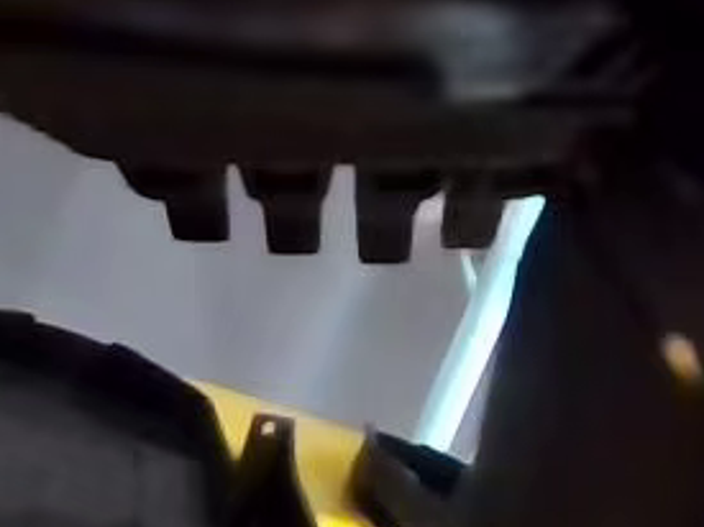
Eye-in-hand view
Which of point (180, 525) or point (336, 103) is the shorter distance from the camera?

Point (336, 103).

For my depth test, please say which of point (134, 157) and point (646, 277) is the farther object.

Point (134, 157).

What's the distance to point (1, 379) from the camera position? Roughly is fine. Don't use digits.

Two hundred eighty-seven millimetres.

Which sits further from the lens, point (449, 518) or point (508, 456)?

Point (449, 518).

